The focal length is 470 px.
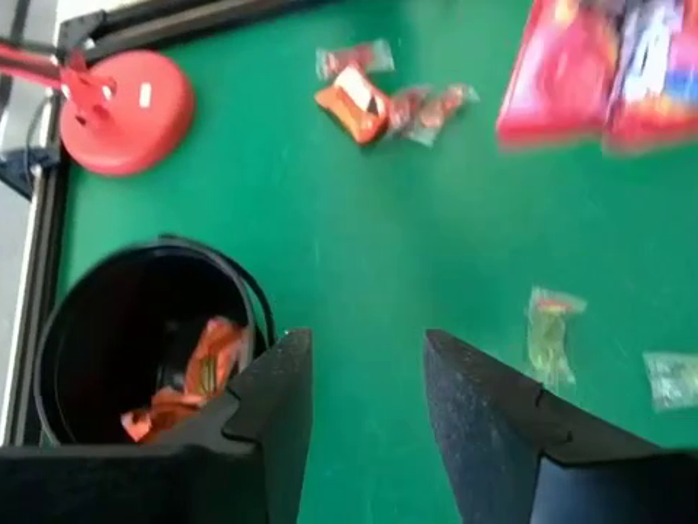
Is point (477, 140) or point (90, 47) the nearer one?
point (477, 140)

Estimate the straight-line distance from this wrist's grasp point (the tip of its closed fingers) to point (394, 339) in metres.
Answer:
0.267

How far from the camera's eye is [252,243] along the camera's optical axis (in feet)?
1.396

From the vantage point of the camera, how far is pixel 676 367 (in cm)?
33.1

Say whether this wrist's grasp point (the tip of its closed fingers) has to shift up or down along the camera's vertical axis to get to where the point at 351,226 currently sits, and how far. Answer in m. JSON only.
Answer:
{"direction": "up", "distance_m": 0.051}

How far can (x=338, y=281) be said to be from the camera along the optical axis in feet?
1.305

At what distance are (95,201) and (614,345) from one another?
0.486 meters

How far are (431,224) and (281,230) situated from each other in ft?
0.435

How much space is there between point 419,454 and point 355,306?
12.2 cm

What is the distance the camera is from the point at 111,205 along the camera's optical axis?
46.8 cm

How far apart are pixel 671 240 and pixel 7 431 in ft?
1.820

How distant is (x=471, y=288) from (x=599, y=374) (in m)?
0.107

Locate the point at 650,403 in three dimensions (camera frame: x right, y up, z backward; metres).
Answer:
(0.205, -0.097, -0.327)

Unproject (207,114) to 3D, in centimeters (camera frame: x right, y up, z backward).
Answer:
(-15.1, 15.6, -49.3)

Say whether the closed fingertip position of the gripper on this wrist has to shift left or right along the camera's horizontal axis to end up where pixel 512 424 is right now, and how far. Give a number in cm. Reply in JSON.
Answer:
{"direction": "right", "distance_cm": 1.8}

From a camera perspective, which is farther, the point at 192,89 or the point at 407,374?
the point at 192,89

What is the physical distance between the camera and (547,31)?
0.144 m

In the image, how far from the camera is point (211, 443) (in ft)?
0.188

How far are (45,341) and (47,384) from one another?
0.027 m

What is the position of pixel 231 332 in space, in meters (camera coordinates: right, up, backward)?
(-0.093, -0.056, -0.369)

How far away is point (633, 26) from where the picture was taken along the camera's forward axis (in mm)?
141

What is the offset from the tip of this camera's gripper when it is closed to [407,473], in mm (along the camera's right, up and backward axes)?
(37, -130, -224)

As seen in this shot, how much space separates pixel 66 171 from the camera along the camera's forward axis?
48.9 cm

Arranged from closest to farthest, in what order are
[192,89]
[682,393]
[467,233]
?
[682,393] < [467,233] < [192,89]

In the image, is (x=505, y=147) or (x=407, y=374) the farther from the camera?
(x=505, y=147)

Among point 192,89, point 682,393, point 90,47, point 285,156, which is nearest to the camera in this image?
point 682,393

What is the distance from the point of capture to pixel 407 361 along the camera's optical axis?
36.4 centimetres
